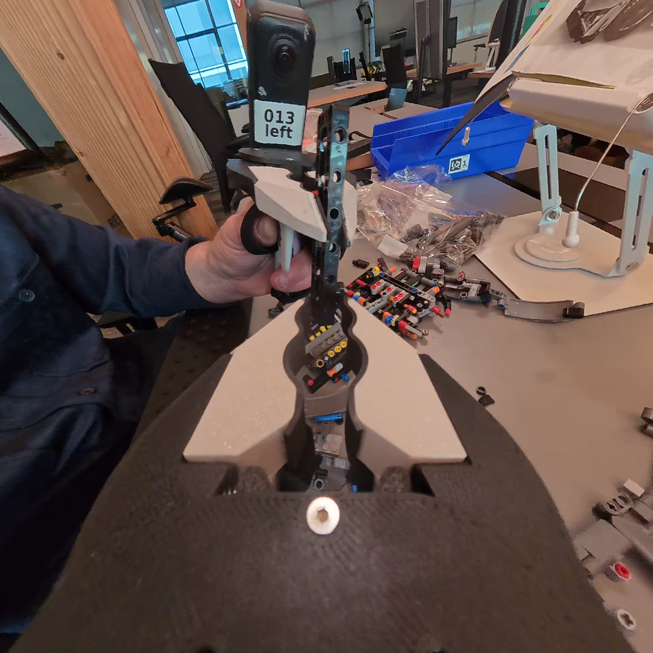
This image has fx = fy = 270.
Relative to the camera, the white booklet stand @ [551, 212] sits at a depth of 15 inches.
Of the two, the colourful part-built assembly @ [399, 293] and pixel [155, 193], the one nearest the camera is the colourful part-built assembly @ [399, 293].
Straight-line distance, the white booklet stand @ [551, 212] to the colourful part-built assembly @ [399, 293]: 11 inches.
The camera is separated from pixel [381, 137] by 28 inches.
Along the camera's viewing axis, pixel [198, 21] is 185 inches out.
